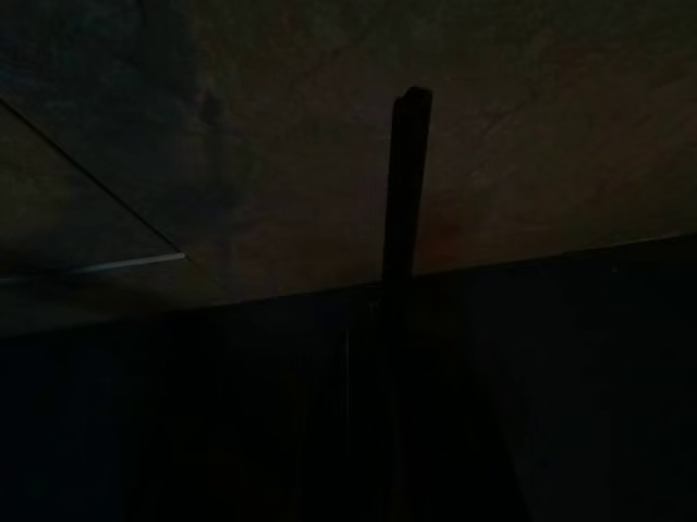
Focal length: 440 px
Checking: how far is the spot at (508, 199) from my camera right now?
approx. 38.4 centimetres
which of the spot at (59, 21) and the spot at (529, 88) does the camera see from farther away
the spot at (529, 88)
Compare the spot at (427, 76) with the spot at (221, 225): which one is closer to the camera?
the spot at (427, 76)
